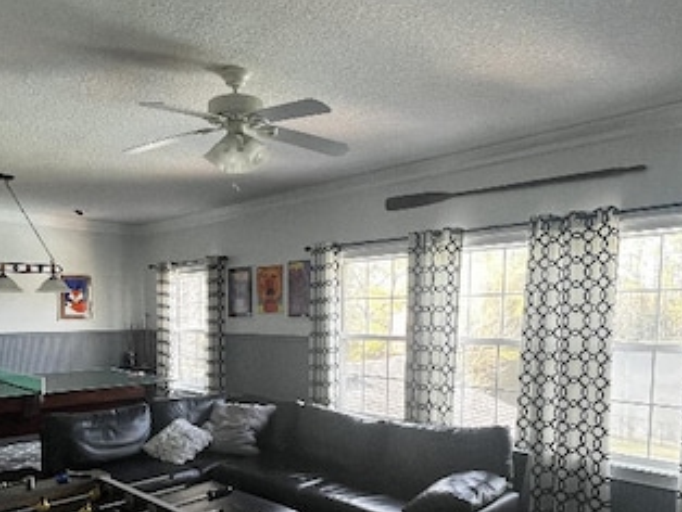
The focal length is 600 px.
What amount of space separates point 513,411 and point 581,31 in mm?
2626

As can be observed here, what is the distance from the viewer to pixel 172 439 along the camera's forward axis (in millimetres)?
4070

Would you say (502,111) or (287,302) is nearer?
(502,111)

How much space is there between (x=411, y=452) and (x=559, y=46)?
2.31 meters

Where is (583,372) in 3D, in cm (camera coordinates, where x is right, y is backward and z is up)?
(152, -403, -78)

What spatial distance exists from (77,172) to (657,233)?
14.1 ft

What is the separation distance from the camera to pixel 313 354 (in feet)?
18.2

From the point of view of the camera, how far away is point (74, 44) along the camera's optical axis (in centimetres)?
272

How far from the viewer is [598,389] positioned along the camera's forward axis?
3.99 meters

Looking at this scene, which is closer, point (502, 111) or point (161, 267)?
point (502, 111)

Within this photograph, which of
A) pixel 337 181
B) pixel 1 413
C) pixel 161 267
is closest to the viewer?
pixel 1 413

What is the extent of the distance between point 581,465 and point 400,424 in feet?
3.90

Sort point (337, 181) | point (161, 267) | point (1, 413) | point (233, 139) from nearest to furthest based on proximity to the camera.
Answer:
point (233, 139) < point (1, 413) < point (337, 181) < point (161, 267)

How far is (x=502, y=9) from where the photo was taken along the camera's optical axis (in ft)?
8.81

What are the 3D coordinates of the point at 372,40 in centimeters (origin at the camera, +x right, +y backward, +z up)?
(11, -289, 91)

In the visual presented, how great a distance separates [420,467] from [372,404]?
5.64 ft

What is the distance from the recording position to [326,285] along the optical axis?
218 inches

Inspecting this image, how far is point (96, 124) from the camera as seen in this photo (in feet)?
12.5

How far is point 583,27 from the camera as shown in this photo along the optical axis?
2876mm

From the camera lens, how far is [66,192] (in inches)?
226

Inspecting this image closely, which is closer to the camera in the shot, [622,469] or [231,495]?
[231,495]

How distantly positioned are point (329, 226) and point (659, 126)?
2.66 m

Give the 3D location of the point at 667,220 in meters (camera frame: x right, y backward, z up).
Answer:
(1.91, -3.99, 0.16)
